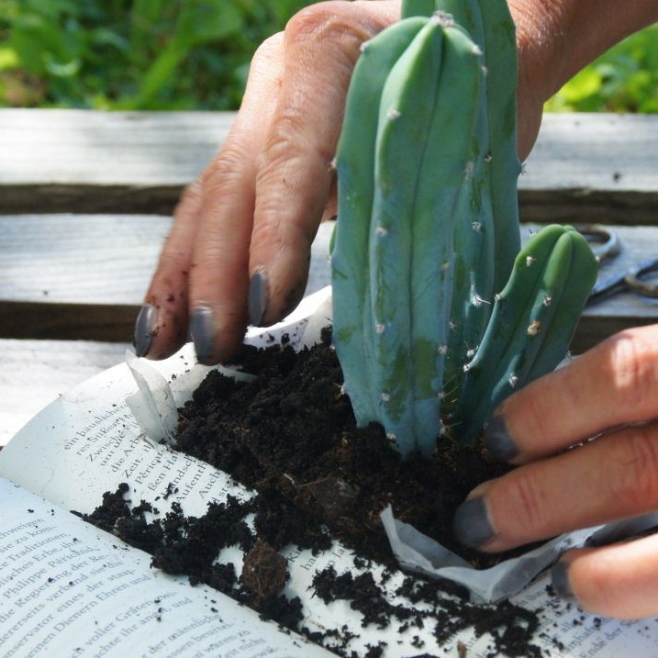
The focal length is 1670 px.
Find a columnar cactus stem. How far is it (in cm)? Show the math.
Pixel: (404, 221)
Edge pixels: (401, 449), (418, 20)
Span in pixels = sqrt((418 - 401)^2 + (449 - 20)^2) = 429 px
Actual span ≈ 13.5 cm
Depth = focal length * actual span / span in pixels = 1670 * 13.5 / 429 = 52.6 cm
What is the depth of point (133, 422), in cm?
64.9
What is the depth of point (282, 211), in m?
0.593
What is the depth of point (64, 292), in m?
0.763
